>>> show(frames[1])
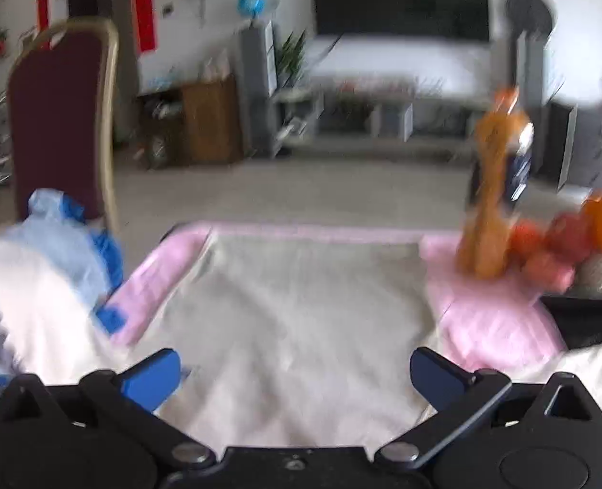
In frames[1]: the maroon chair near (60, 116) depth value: 0.58 metres
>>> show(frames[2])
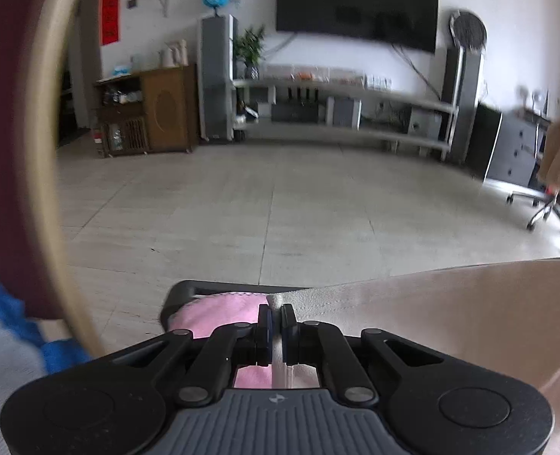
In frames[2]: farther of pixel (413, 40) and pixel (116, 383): Pixel (413, 40)
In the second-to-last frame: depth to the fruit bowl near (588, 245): 0.43 metres
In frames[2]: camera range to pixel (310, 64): 1.84 metres
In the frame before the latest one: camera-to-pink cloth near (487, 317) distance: 0.45 metres
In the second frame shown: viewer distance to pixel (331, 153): 1.98 metres
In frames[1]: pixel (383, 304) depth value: 0.49 metres
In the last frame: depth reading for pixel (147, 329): 0.71 metres
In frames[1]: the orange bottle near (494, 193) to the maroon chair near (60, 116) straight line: 0.81 metres
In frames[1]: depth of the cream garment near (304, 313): 0.48 metres
